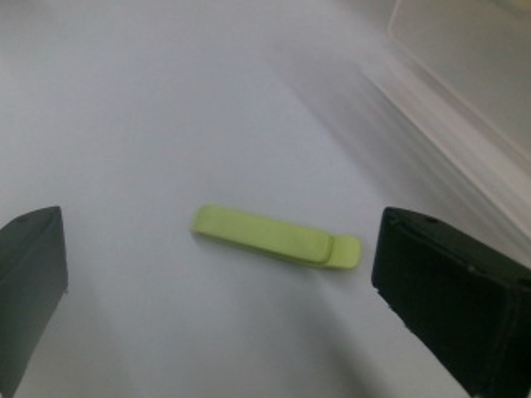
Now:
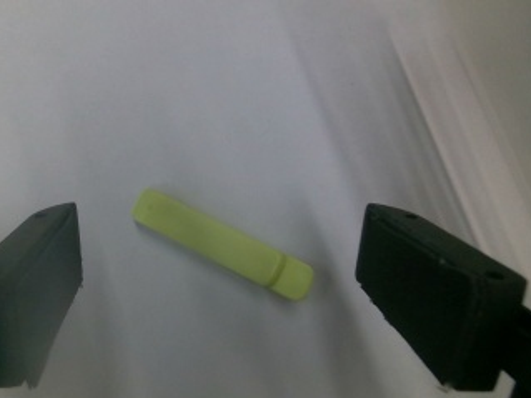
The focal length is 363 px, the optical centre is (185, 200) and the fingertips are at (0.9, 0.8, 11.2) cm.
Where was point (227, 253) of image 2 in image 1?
[281, 241]
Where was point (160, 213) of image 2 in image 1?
[217, 221]
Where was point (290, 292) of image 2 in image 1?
[344, 262]
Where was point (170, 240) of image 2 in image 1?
[225, 244]
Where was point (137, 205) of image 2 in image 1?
[194, 217]
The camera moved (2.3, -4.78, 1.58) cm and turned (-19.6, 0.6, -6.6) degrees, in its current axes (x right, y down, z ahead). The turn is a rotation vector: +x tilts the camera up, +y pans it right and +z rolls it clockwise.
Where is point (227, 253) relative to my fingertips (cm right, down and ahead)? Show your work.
Match in image 1: (281, 241)
Lens distortion: small
With the camera's turn undone = (281, 241) rotated by (19.6, -0.6, 6.6) degrees = (280, 126)
Disparity in y = 126 - 253 = -127 px
Pixels from centre = 126 - 200 = -74 px
Depth = (focal length * move down - pixels from centre * move ahead) / disparity = (363 * (-4.78) - (-74) * 1.58) / (-127) = (-1735.14 - (-116.92)) / (-127) = -1618.22 / (-127) = 12.7 cm
Right of the camera = (x - centre x) * depth / focal length = (227 - 185) * 12.7 / 363 = 1.5 cm
Down from the camera = (y - centre y) * depth / focal length = (253 - 200) * 12.7 / 363 = 1.9 cm
From the fingertips = (right, down, depth) - fingertips = (1.5, 1.9, 12.7) - (0.9, 0.8, 11.2) = (0.6, 1.1, 1.5) cm
Would closing now pinch that exact spot? maybe
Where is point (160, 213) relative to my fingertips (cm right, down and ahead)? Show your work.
Match in image 1: (217, 221)
Lens distortion: small
With the camera's turn undone = (217, 221) rotated by (19.6, -0.6, 6.6) degrees = (219, 98)
Disparity in y = 98 - 213 = -115 px
Pixels from centre = 98 - 200 = -102 px
Depth = (focal length * move down - pixels from centre * move ahead) / disparity = (363 * (-4.78) - (-102) * 1.58) / (-115) = (-1735.14 - (-161.16)) / (-115) = -1573.98 / (-115) = 13.7 cm
Right of the camera = (x - centre x) * depth / focal length = (160 - 185) * 13.7 / 363 = -0.9 cm
Down from the camera = (y - centre y) * depth / focal length = (213 - 200) * 13.7 / 363 = 0.5 cm
From the fingertips = (right, down, depth) - fingertips = (-0.9, 0.5, 13.7) - (0.9, 0.8, 11.2) = (-1.8, -0.3, 2.5) cm
Would closing now pinch that exact spot? no
